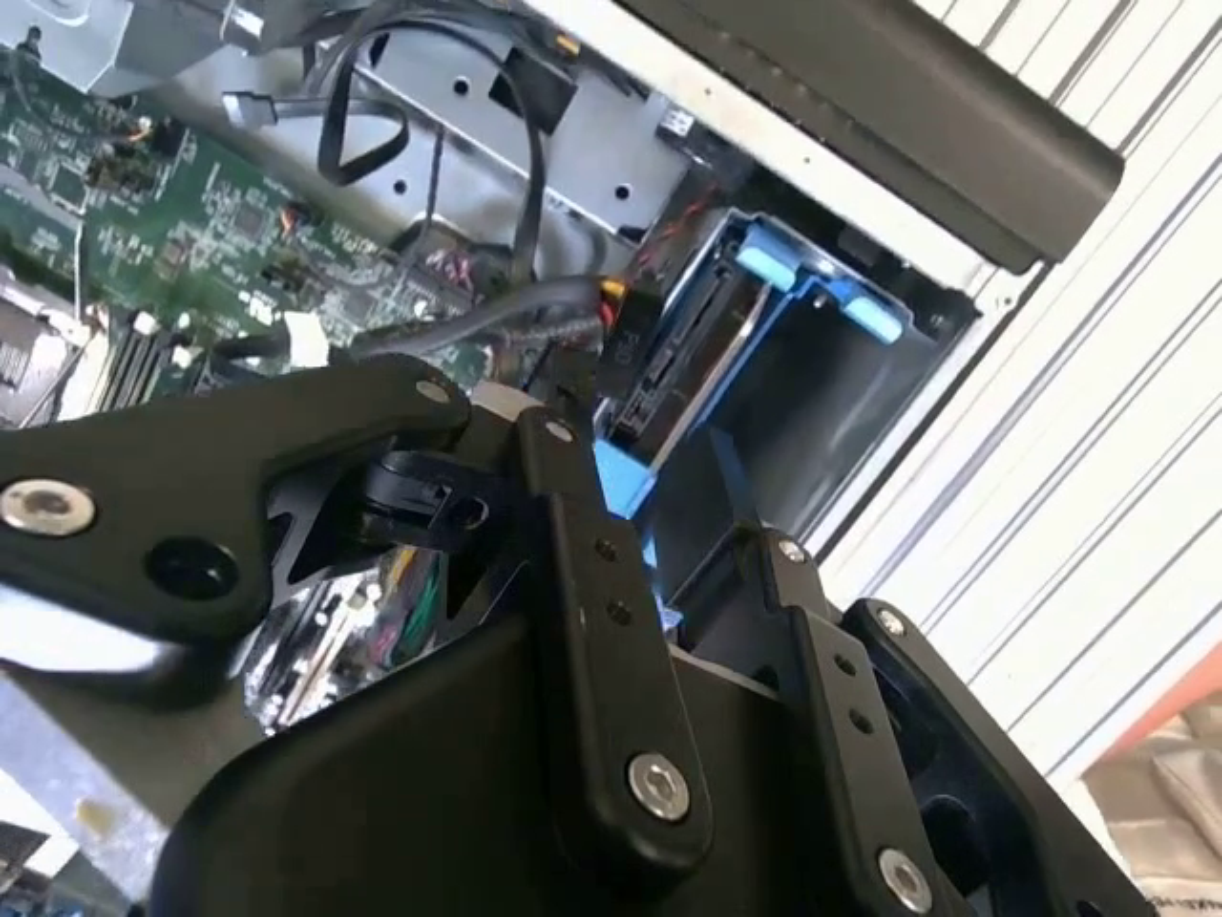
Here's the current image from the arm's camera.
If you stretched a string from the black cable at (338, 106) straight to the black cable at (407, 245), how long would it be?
97 mm
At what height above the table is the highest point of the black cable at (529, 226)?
103 mm
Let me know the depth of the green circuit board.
335 mm
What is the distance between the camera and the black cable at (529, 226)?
248 mm
